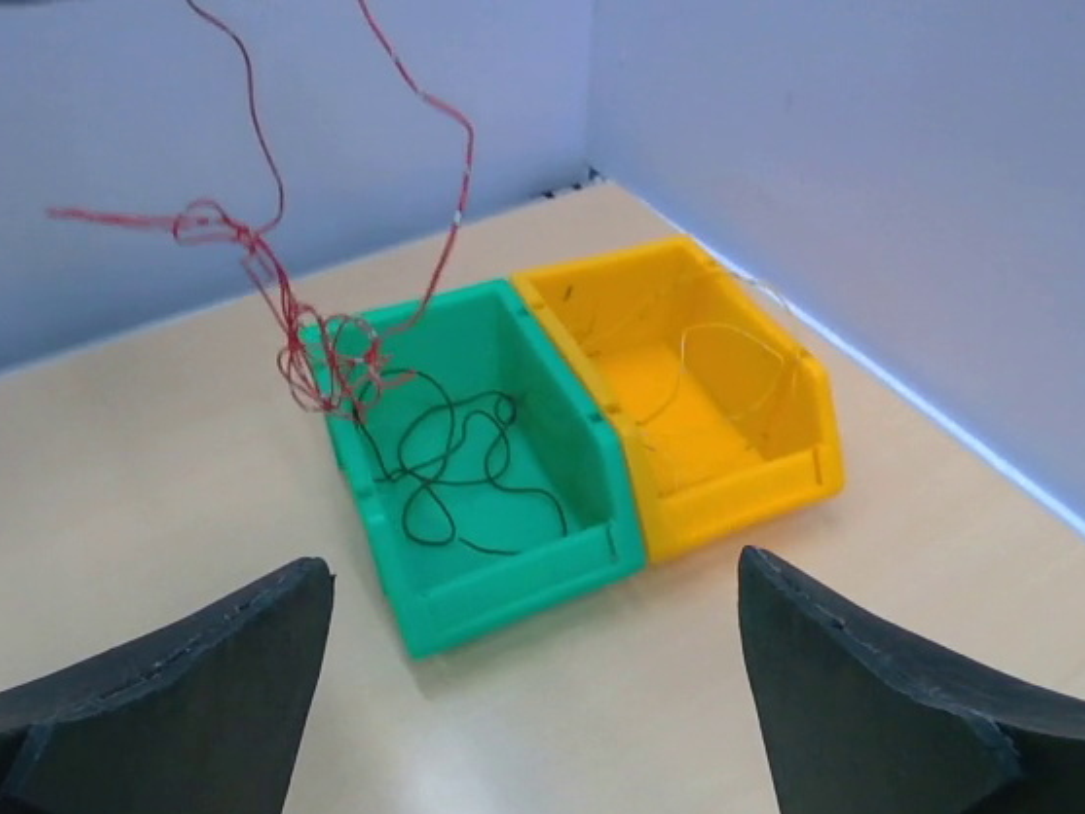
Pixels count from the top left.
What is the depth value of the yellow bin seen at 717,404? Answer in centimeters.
I'd say 47.4 centimeters.
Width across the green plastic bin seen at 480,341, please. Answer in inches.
Approximately 4.7 inches.
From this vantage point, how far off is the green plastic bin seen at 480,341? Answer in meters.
Somewhere near 0.447 meters.
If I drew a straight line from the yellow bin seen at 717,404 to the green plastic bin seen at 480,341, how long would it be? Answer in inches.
Somewhere around 5.9 inches.
